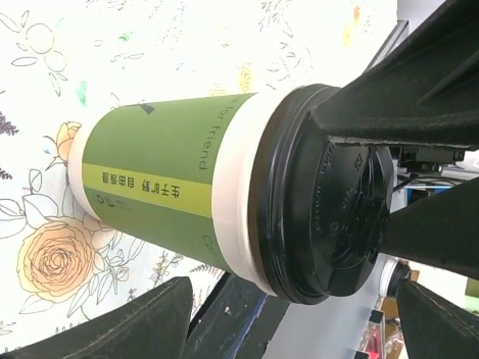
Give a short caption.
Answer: Gripper at a cup on a floral tablecloth
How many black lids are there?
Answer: There is one black lid.
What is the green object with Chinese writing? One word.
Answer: Cup
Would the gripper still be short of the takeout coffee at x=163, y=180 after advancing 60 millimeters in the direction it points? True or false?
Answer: false
